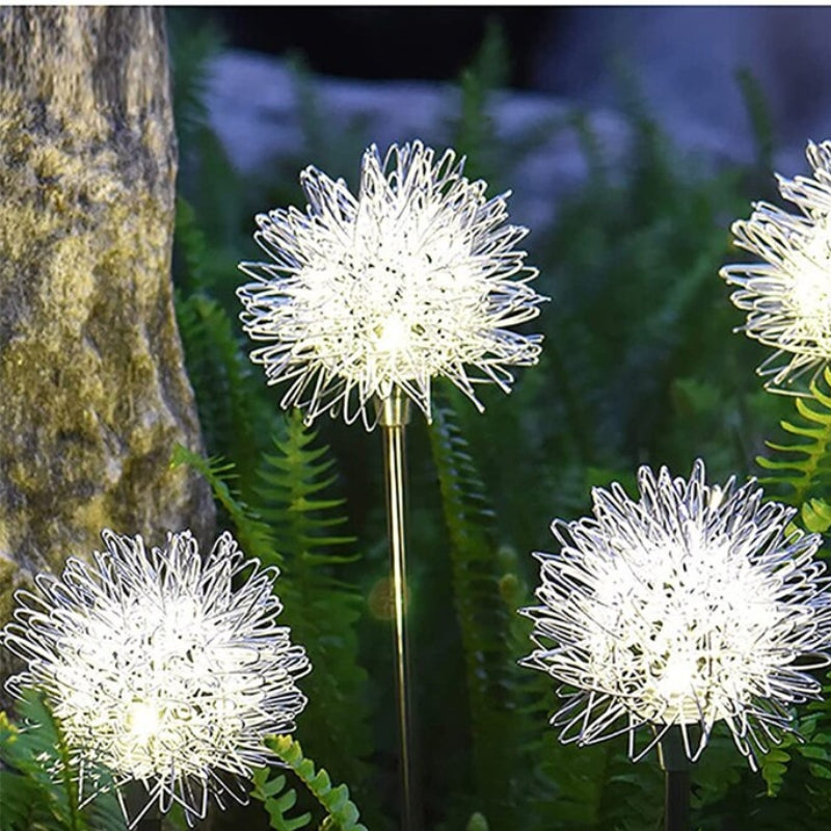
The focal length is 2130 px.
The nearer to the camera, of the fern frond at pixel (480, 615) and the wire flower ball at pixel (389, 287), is the wire flower ball.
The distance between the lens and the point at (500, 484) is 106.6 cm.
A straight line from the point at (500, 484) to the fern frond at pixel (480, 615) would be 8.9 cm long.
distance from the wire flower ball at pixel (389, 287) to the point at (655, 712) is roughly 19.1 cm
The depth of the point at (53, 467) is 86.4 cm.
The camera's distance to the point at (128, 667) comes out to 74.7 cm.
